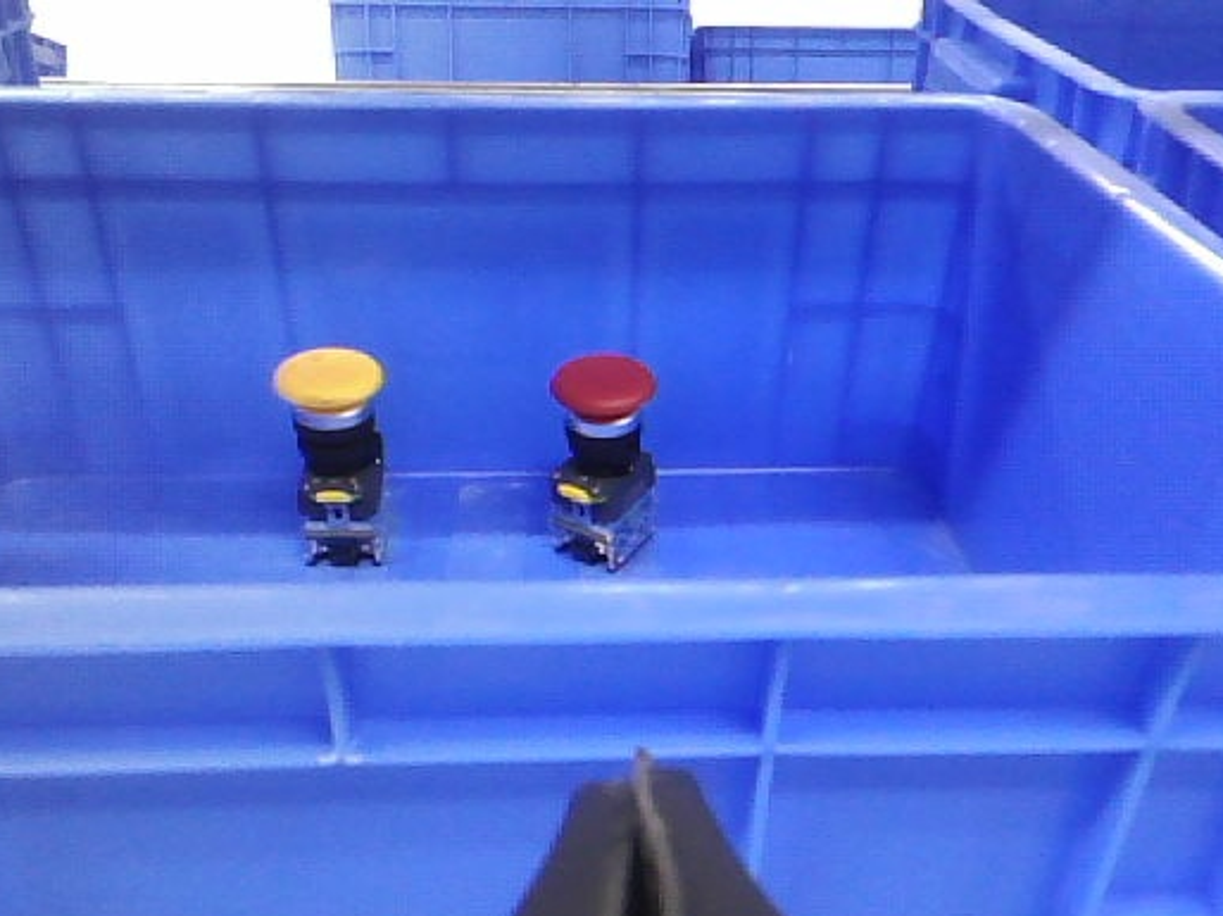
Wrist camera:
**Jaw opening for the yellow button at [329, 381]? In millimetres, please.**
Close to 38mm.

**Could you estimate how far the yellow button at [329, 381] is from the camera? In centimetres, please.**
42.3cm.

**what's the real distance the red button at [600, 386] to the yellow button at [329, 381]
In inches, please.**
3.8in or so.

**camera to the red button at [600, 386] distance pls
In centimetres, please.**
It's about 42.7cm away.

